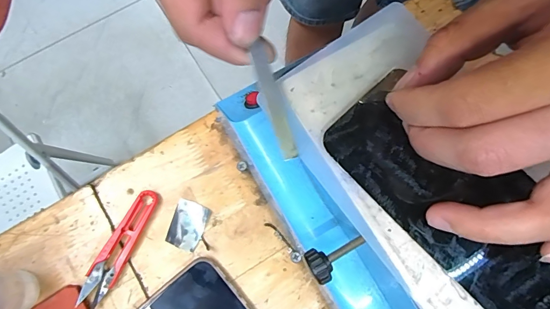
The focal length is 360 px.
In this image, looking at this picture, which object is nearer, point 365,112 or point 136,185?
point 365,112

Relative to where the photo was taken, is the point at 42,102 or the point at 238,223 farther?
the point at 42,102

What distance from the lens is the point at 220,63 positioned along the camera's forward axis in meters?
1.148

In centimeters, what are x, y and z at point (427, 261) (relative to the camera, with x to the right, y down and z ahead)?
(7.4, 5.2, 17.9)

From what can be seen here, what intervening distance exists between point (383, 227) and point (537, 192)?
6.4 cm

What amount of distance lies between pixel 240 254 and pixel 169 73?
92.2 cm

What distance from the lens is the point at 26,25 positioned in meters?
1.094

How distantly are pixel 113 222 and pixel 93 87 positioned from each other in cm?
91.3

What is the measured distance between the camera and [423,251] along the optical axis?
0.592 ft

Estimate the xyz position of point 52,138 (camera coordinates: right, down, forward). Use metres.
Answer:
(-0.632, -0.047, 1.000)

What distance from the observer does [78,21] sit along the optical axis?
3.687ft

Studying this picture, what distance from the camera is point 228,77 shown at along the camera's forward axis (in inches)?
44.57

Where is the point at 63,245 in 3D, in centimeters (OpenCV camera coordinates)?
(-18.0, 7.7, 30.0)

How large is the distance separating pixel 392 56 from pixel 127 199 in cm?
24.2

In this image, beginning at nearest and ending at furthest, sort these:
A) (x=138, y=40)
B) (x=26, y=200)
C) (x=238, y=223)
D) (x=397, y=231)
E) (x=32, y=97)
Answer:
(x=397, y=231), (x=238, y=223), (x=26, y=200), (x=32, y=97), (x=138, y=40)

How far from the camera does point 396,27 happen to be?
21.3 cm

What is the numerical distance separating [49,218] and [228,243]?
6.21 inches

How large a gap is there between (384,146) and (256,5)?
0.097m

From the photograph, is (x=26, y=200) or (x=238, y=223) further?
(x=26, y=200)

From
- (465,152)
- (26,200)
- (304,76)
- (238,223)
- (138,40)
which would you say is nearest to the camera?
(465,152)

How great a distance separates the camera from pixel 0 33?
1.075 metres

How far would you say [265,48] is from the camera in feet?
0.618

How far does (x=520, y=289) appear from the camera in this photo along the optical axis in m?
0.176
